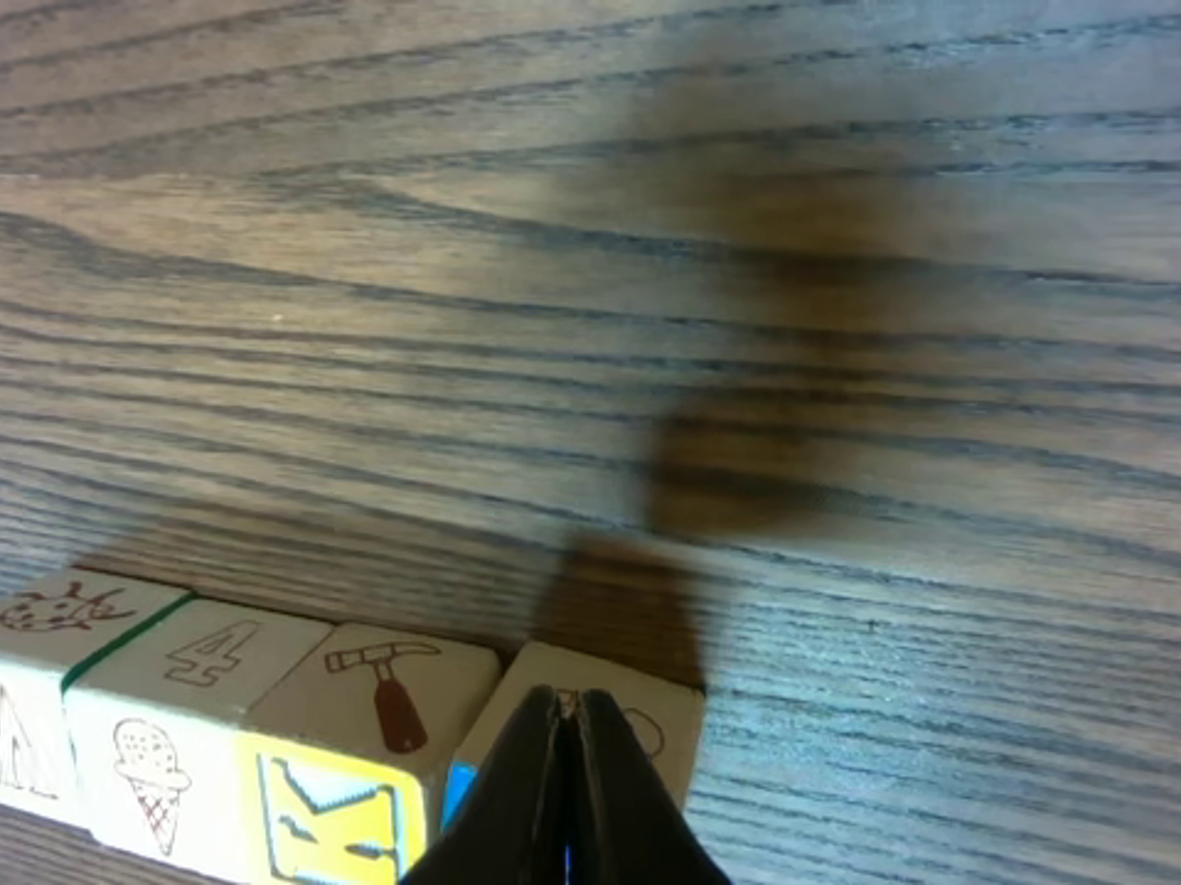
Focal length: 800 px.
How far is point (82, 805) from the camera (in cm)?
12.3
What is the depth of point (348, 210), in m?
0.115
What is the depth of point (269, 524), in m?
0.136
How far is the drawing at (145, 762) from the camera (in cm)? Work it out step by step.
True size ≈ 1.7 cm
Edges: (123, 720), (176, 820)
Size in the image = √((176 - 123)² + (820 - 720)²) = 113 px
Depth = focal length · true size / size in the image = 800 · 1.7 / 113 = 12.0 cm
